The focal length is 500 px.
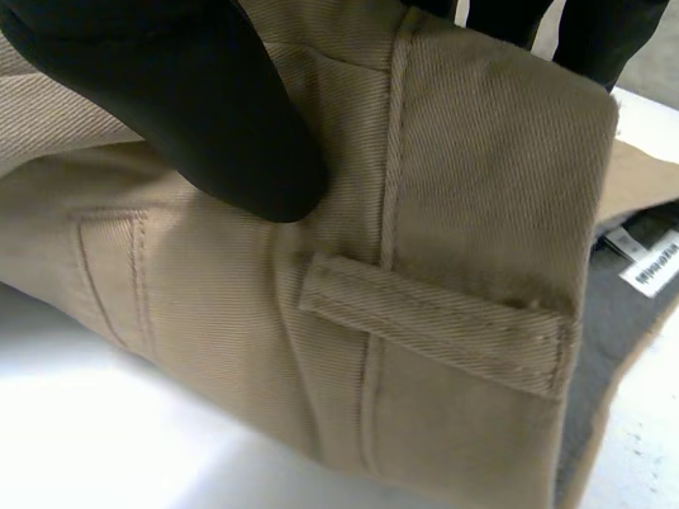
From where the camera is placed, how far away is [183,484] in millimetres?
122

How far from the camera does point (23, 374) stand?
13.7 cm

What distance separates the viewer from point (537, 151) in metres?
0.085

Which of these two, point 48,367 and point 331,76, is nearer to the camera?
point 331,76

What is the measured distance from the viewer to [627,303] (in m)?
0.214

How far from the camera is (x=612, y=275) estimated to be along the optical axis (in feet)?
0.742

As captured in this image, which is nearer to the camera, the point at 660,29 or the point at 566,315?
the point at 566,315

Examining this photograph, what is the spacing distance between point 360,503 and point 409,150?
0.090 m

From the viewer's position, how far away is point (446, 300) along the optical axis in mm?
92

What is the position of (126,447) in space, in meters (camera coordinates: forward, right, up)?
(0.126, -0.053, -0.048)

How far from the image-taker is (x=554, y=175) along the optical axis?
0.280 ft

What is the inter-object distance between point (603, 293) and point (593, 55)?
131mm

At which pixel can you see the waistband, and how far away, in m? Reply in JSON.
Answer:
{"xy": [501, 137], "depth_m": 0.086}

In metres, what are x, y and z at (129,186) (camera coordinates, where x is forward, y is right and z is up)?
(0.117, -0.049, 0.016)

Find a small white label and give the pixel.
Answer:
(661,265)

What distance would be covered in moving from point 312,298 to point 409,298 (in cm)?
1.9

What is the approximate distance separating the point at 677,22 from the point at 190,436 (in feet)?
2.189

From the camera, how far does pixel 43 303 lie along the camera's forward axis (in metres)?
0.153

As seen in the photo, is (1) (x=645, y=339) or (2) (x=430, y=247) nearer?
(2) (x=430, y=247)
